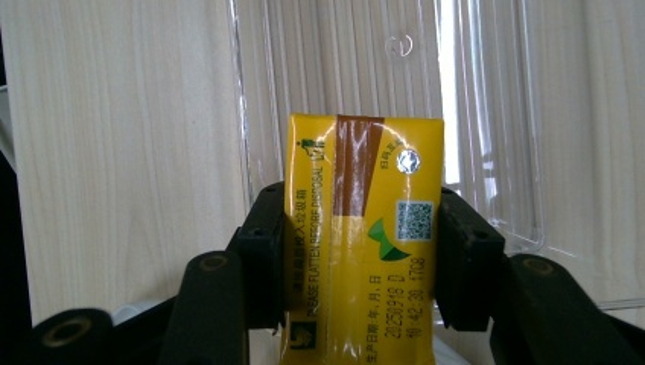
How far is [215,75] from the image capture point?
0.645ft

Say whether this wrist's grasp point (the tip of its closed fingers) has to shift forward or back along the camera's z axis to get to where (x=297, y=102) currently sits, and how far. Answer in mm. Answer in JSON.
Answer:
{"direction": "forward", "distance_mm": 83}

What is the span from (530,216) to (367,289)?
0.161 meters

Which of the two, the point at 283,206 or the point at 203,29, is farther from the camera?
the point at 203,29

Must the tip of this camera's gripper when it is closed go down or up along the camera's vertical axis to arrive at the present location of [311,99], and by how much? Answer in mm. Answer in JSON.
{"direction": "up", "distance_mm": 55}

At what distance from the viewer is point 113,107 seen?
7.77 inches

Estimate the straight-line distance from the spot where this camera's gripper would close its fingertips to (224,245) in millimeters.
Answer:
113

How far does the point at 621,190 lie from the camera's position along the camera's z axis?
0.638ft

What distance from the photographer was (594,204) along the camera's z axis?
0.638 feet

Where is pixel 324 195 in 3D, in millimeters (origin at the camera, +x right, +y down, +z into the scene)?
(1, 3, 81)

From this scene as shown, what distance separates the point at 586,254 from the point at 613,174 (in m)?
0.050

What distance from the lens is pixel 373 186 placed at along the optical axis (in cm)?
8.0

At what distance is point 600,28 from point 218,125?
0.231m

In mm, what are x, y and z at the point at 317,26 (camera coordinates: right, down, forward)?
(-3, -92, 195)

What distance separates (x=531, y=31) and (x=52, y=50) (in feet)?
0.936

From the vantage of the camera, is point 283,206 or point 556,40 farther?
point 556,40

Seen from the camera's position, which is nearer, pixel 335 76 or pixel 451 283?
pixel 451 283

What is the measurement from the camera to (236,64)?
196 millimetres

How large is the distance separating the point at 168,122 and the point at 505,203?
206 mm

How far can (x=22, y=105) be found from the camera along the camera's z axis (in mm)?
198

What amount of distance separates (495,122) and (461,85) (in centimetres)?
2.9

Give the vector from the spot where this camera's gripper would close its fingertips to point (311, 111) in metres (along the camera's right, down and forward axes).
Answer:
(-0.015, -0.048, 0.083)

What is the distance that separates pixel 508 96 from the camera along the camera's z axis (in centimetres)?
19.3

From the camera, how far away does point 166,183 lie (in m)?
0.198

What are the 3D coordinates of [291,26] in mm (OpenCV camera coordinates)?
(-18, -92, 195)
